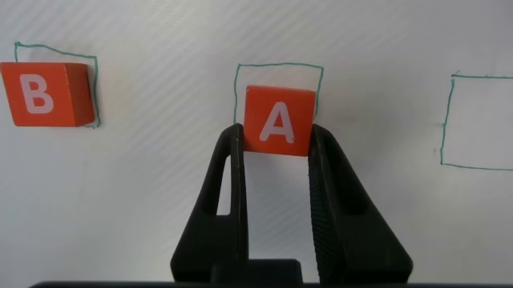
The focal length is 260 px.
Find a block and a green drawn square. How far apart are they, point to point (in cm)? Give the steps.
Block: at (46, 86), depth ≈ 11.6 cm
Green drawn square: at (284, 63), depth ≈ 12.7 cm
Difference in the image plane ≈ 11.0 cm
Depth difference = 12.7 − 11.6 = 1.1 cm
Distance = √(difference in the image plane² + depth difference²) = √(11.0² + 1.1²) = 11.1 cm
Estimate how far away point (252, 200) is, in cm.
14.6
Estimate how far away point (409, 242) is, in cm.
15.2
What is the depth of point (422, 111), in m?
0.132
